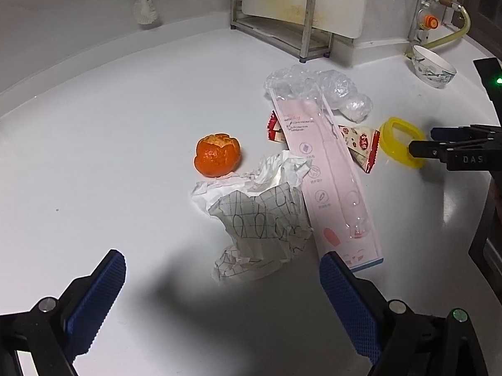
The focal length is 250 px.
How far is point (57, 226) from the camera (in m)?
0.20
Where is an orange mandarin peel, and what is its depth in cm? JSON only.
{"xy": [217, 156], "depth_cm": 21.3}
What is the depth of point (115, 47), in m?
0.40
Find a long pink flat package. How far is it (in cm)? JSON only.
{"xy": [327, 179], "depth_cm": 20.0}
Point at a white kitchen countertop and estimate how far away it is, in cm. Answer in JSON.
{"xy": [57, 154], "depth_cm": 26.0}
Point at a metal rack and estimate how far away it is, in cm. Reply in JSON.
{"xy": [309, 8], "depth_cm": 30.7}
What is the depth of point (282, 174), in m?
0.18
